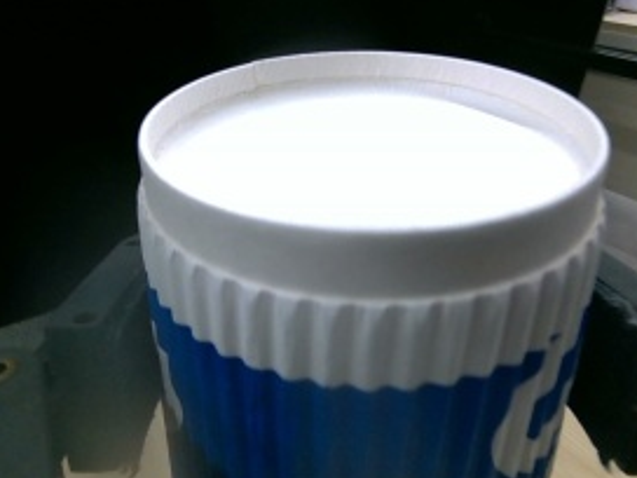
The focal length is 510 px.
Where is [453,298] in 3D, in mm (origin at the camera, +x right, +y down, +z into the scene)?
(14, 6, 54)

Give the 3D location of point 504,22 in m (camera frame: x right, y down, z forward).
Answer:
(0.485, -0.566, 1.322)

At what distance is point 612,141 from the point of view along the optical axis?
5.068ft

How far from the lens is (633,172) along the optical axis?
151.8 centimetres

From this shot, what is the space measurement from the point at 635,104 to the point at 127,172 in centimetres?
142.6

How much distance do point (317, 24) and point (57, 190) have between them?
0.80 metres

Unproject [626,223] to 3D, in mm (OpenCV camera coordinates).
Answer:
(1101, -56, 1844)

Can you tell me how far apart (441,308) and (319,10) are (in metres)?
1.41

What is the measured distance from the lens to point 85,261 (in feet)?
4.60

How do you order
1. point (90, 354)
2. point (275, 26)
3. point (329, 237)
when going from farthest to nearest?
point (275, 26) → point (90, 354) → point (329, 237)

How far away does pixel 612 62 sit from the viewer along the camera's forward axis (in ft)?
3.77

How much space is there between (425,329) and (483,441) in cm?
2.1

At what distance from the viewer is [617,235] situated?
1.79 metres

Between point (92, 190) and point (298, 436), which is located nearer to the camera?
point (298, 436)

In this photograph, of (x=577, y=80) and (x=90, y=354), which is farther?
(x=577, y=80)

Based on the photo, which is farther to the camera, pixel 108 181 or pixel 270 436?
pixel 108 181

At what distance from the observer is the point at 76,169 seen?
1.24 m

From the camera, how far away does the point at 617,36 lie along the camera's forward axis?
4.699 feet

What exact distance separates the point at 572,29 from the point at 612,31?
13.83 inches

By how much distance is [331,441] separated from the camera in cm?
6.1

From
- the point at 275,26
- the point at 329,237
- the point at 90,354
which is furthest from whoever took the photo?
the point at 275,26

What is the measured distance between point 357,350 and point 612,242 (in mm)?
1971

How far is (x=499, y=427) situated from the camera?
64 mm
